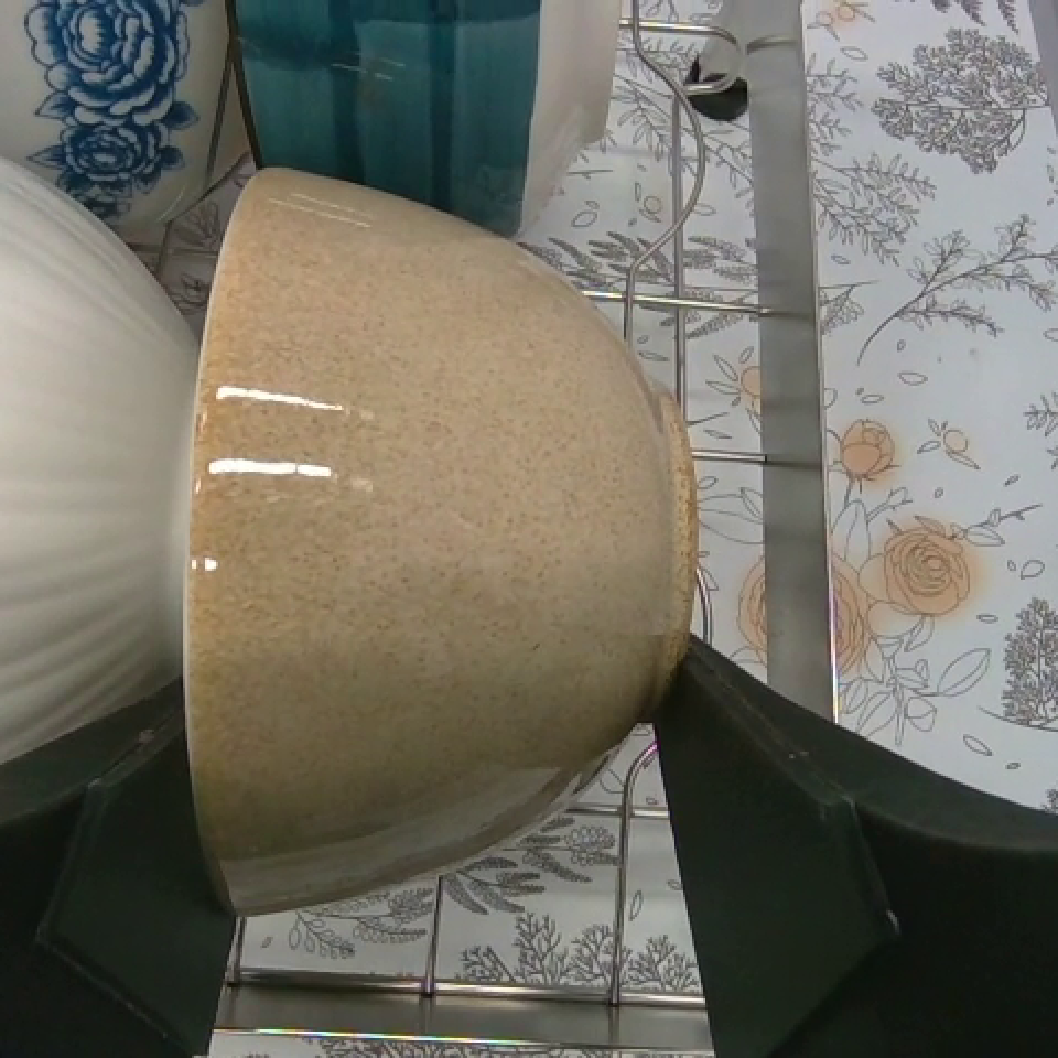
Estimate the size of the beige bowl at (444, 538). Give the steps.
Physical span: about 8.7 cm
Edge pixels: (427, 871), (458, 222)
Span in pixels = sqrt((458 - 427)^2 + (871 - 222)^2) = 650 px
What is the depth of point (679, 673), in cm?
12.6
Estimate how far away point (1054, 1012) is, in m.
0.052
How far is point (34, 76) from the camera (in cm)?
14.2
